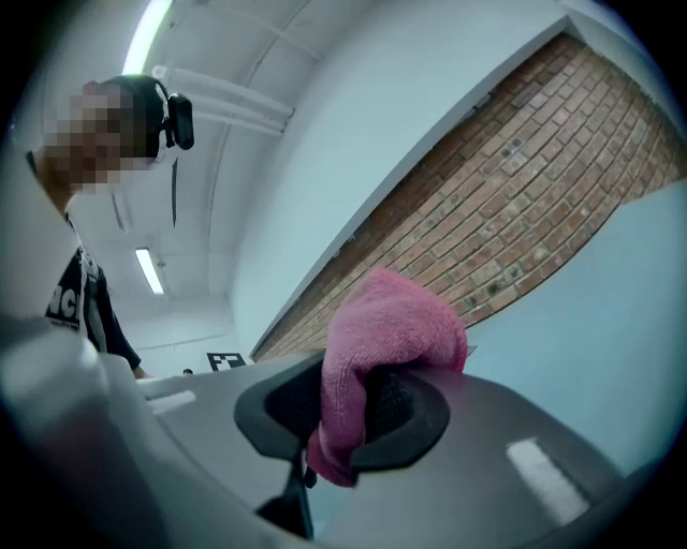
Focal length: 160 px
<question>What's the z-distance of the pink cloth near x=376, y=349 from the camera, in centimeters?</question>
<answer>7.8 cm</answer>
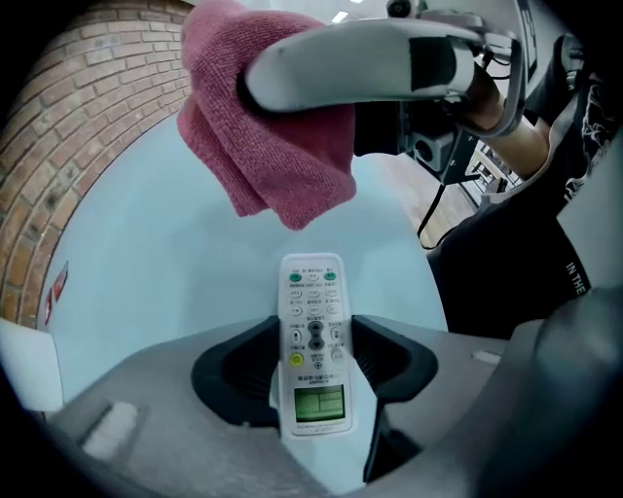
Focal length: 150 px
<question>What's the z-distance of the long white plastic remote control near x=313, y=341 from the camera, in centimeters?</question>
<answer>6.4 cm</answer>
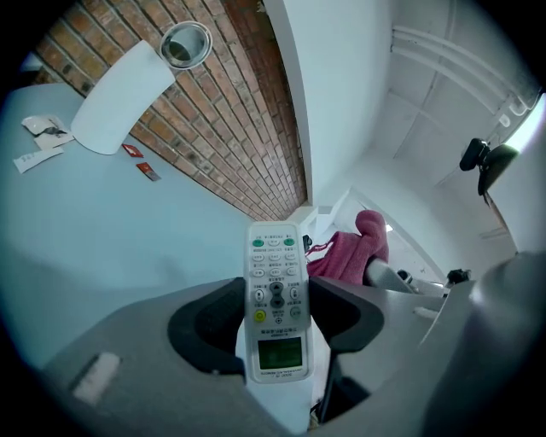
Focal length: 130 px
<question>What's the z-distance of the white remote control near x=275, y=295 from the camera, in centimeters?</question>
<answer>8.0 cm</answer>
